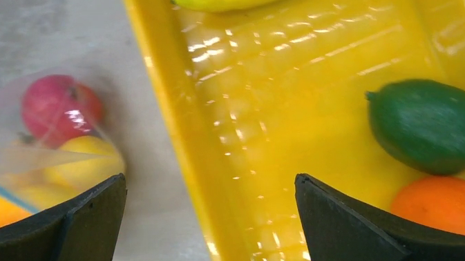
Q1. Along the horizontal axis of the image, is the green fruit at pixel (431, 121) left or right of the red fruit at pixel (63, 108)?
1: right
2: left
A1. 1: right

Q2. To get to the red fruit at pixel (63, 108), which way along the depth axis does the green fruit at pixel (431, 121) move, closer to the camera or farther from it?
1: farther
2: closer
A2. 1: farther

